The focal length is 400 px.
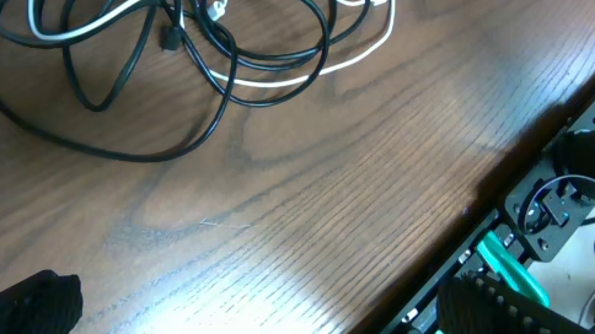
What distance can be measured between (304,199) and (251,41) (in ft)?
0.444

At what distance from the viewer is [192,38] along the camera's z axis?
302 millimetres

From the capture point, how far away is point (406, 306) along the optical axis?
0.317 metres

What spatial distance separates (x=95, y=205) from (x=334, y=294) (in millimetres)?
189

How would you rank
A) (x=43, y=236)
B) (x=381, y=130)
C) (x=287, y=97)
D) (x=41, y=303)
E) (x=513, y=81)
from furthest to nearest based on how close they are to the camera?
(x=513, y=81)
(x=381, y=130)
(x=287, y=97)
(x=43, y=236)
(x=41, y=303)

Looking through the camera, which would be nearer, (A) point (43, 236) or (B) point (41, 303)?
(B) point (41, 303)

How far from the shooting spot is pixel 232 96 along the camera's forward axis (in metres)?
0.305

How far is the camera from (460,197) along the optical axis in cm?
37.5

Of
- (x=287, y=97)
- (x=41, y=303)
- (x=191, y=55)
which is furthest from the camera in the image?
(x=287, y=97)

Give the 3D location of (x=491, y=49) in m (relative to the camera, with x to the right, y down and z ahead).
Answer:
(0.196, -0.120, 0.419)

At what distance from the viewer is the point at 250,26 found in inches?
12.69

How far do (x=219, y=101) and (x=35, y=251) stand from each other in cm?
16.2

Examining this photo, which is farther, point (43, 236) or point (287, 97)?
point (287, 97)

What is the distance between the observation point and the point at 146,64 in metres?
0.286

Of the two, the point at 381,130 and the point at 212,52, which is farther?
the point at 381,130

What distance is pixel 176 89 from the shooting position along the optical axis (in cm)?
29.2

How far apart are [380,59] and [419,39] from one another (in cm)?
5.2

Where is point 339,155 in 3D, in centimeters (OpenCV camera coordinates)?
(3.4, -1.0, 33.5)

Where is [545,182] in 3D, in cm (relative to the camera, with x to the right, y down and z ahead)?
(21.9, 1.3, 37.5)

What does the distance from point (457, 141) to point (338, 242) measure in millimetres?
155

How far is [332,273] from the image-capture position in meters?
0.317

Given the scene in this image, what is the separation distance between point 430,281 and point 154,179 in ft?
0.744

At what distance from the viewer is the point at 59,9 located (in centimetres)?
26.8
